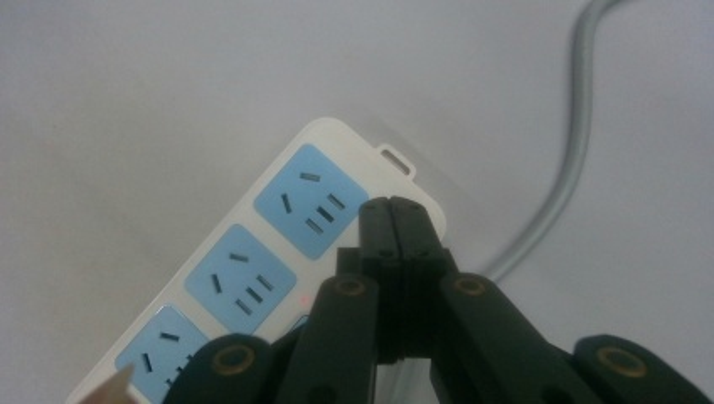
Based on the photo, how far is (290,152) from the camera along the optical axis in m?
0.144

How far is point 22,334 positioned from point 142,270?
0.066 m

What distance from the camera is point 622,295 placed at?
0.163 m

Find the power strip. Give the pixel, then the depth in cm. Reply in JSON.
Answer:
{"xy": [253, 278], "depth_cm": 14.2}

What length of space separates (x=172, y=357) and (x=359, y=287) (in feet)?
0.363

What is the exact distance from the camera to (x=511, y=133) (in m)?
0.168

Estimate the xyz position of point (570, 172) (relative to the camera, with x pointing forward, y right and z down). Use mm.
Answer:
(162, 95, -13)

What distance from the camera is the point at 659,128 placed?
164mm

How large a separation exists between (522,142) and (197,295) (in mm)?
154

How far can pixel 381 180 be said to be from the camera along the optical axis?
0.142 metres

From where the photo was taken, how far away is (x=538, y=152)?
6.56 inches

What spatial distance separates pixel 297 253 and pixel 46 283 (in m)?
0.134

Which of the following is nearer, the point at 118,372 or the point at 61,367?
the point at 118,372

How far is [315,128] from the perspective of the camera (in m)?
0.145

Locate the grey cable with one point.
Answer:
(571,143)

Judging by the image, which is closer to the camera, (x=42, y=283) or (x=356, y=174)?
(x=356, y=174)

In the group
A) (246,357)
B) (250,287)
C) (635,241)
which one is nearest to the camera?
(246,357)

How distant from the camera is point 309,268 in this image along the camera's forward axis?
0.142 m

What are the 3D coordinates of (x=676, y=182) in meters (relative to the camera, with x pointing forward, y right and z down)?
(0.163, 0.144, -0.009)
